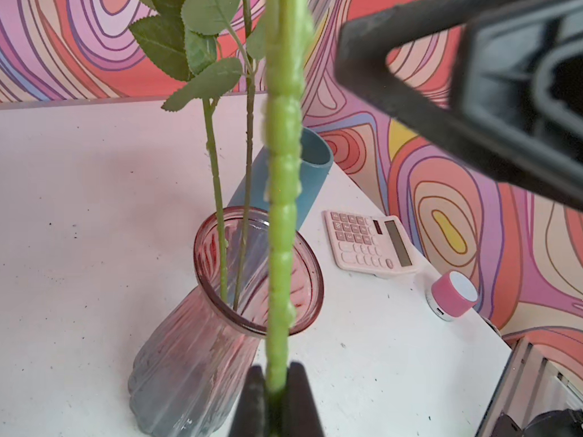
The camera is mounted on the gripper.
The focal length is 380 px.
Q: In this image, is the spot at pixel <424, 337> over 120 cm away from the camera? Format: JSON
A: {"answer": false}
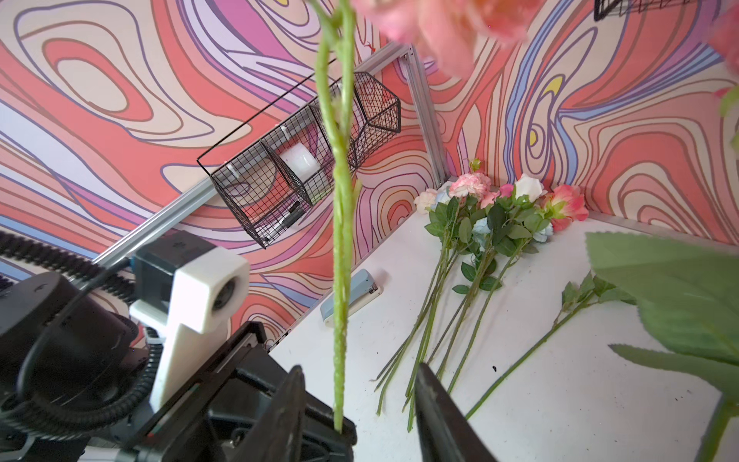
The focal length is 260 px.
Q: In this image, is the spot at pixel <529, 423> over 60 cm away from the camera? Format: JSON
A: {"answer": false}
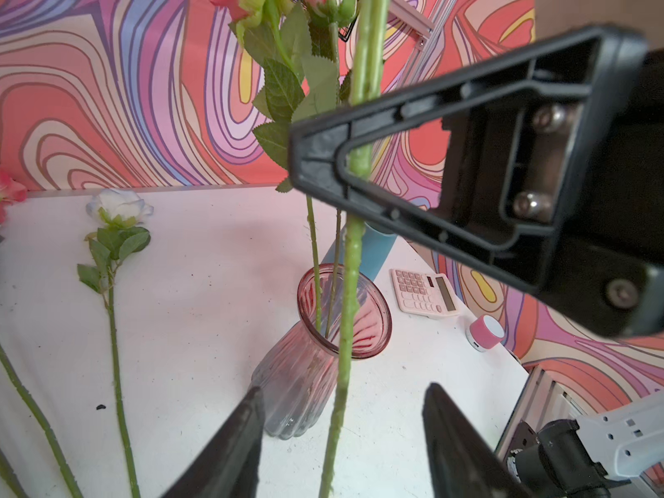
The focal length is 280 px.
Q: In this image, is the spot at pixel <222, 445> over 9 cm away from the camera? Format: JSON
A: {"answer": false}
